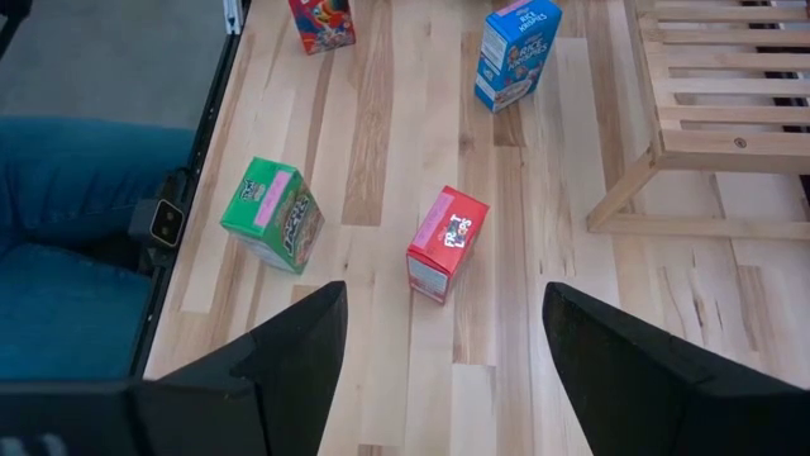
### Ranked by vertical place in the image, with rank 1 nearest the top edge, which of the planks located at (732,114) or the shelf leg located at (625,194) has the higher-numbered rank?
the shelf leg

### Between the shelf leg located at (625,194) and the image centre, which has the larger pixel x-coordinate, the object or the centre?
the object

